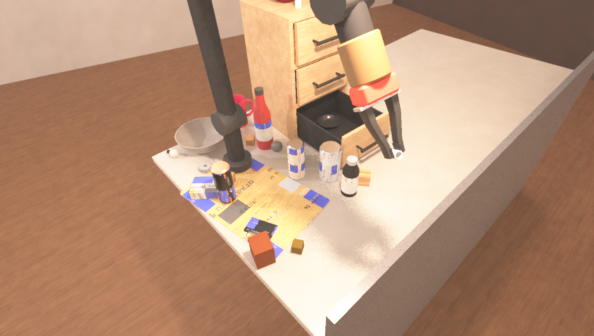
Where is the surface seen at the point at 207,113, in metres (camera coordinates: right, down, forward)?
(-0.776, -0.478, 2.820)

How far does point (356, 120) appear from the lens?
1.243 m

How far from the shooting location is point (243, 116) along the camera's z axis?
0.987m

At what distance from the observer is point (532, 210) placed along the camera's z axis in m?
1.912

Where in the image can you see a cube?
(297,246)

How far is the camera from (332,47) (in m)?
1.058

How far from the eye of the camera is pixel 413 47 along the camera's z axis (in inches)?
71.31

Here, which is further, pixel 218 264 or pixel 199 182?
pixel 218 264

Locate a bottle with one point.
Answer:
(350, 177)

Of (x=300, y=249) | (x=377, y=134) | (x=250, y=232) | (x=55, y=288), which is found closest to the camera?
(x=377, y=134)

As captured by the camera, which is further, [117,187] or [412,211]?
[117,187]

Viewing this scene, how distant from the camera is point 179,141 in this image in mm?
1170

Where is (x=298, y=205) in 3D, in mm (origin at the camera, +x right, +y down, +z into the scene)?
(3, 113, 975)

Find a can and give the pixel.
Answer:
[223, 182]

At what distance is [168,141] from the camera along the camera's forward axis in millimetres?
2538

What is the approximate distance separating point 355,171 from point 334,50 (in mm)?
424

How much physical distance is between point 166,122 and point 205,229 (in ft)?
4.157

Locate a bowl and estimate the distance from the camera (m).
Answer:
(198,136), 1.242 m

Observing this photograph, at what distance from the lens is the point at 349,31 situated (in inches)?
20.08

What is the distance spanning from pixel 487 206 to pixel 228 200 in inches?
37.96

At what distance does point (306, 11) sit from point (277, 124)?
43.0cm
